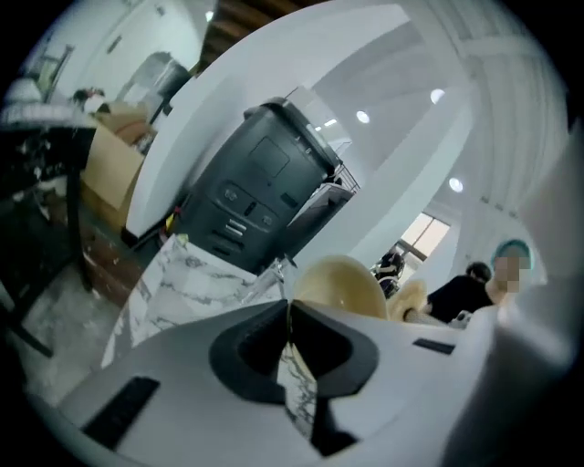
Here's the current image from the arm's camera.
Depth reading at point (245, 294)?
30.3 centimetres

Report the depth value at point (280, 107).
44.8 centimetres

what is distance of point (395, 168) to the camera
52.1 centimetres

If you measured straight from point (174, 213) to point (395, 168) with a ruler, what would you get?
113.7 centimetres

